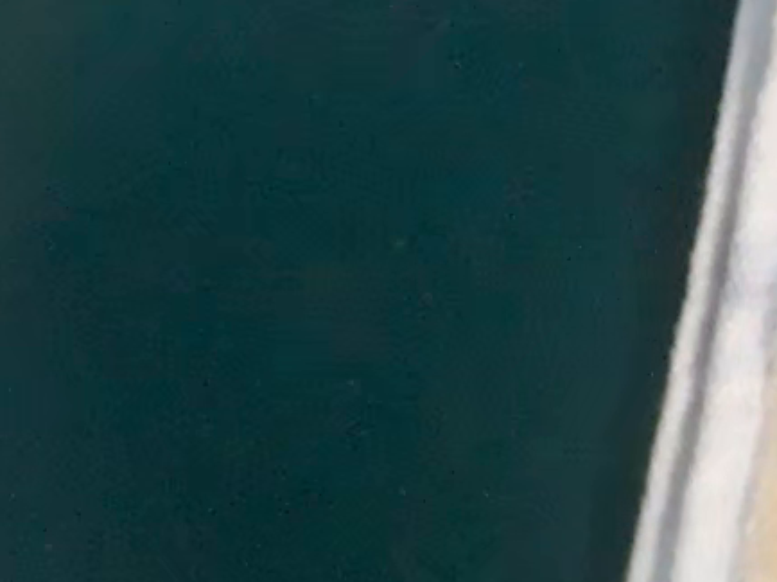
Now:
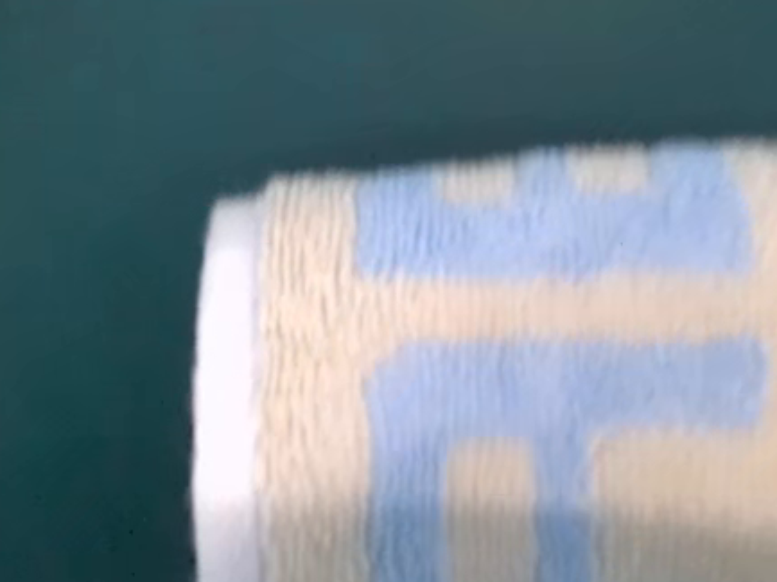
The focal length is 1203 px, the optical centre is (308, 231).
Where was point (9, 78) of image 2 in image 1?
[28, 21]
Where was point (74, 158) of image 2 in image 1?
[103, 104]
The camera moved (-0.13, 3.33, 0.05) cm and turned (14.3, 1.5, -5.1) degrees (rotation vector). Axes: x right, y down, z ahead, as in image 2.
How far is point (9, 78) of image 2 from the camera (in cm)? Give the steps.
Match in image 1: (28, 21)
Lens distortion: small, but non-square pixels can throw off triangulation
Depth by eye ≈ 17.9 cm
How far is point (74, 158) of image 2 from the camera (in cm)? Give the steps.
Match in image 1: (103, 104)
Lens distortion: small, but non-square pixels can throw off triangulation
Depth by eye ≈ 17.2 cm
